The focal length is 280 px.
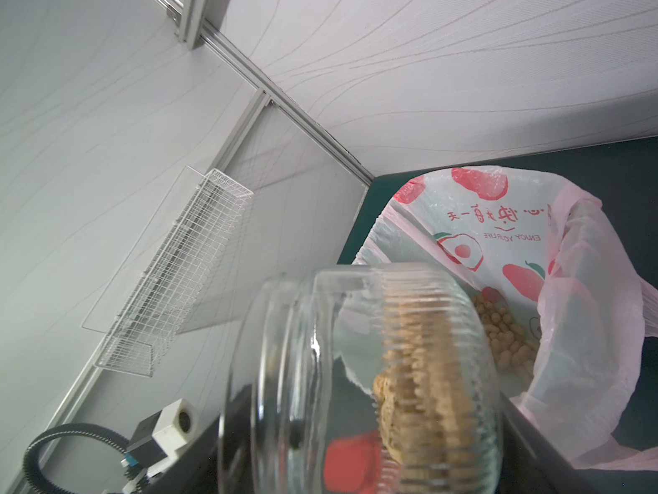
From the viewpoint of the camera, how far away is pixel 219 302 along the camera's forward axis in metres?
0.77

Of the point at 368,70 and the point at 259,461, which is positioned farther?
the point at 368,70

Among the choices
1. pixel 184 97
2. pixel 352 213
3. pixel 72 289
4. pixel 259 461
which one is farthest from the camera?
pixel 352 213

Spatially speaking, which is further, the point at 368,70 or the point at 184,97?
the point at 184,97

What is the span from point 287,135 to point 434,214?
609 millimetres

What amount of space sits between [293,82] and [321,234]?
39.4 centimetres

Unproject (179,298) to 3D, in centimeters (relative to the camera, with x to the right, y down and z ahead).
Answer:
(-34.7, 11.3, 71.9)

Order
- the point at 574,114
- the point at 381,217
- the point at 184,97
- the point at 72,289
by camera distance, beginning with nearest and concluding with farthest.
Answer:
the point at 381,217, the point at 574,114, the point at 72,289, the point at 184,97

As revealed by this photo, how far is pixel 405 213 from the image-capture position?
322mm

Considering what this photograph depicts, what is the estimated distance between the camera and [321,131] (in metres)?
0.83

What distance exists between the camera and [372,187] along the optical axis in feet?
2.96

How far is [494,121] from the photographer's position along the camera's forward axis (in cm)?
48.2

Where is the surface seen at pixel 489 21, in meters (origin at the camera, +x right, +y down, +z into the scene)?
(0.221, -0.290, 0.355)

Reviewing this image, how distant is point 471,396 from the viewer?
0.07 metres

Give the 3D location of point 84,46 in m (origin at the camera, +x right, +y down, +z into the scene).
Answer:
(-0.478, -0.370, 0.613)

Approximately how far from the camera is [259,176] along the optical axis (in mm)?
790

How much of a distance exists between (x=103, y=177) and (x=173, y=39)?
1.073 feet

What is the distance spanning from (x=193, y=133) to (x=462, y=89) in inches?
23.75

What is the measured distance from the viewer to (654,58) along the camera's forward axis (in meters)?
0.29

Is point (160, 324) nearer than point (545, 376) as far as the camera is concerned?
No

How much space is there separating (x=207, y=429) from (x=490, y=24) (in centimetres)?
50.4

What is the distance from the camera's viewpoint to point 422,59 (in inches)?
18.02

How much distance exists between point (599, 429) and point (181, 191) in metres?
0.79
